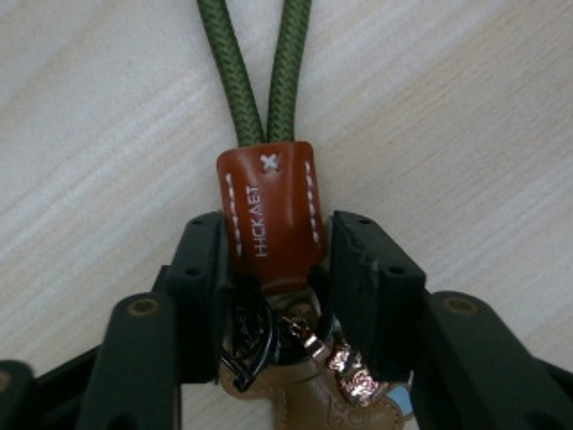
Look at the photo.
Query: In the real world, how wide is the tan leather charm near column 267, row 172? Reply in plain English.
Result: Somewhere near 1 in.
